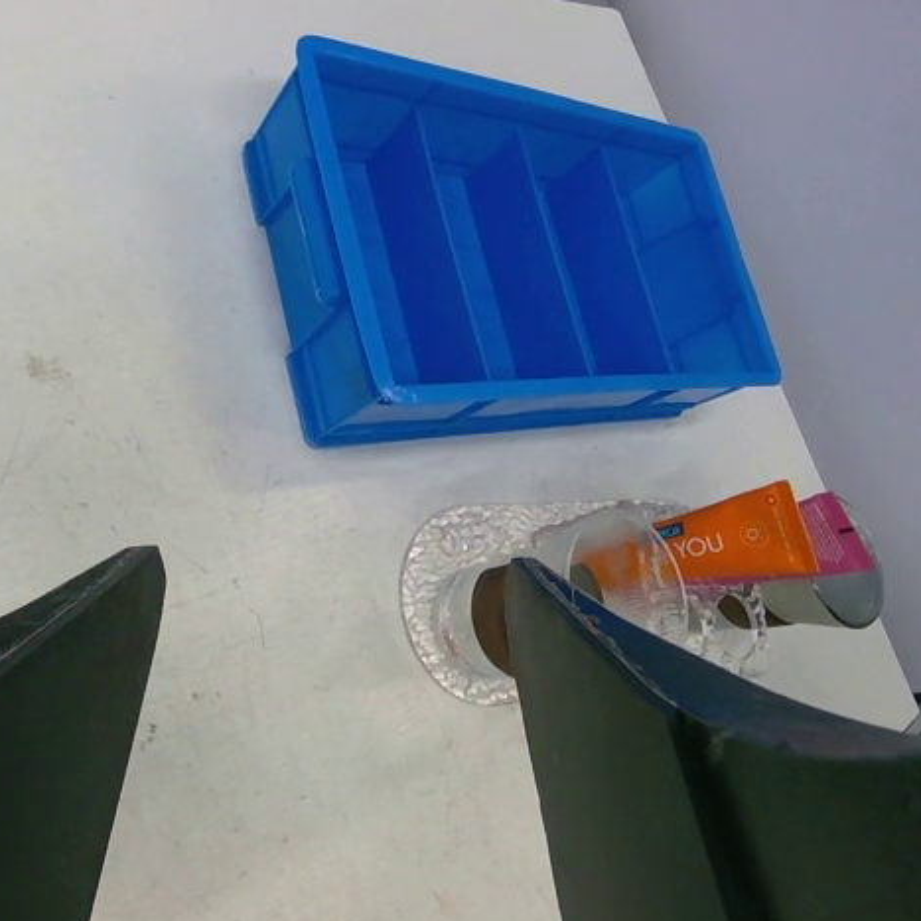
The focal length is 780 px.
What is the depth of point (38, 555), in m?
0.339
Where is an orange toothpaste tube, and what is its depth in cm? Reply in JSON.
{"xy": [748, 537], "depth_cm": 38.5}
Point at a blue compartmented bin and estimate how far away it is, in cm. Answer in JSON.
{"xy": [503, 257], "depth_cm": 51.4}
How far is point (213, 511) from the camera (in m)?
0.386
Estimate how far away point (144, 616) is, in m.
0.140
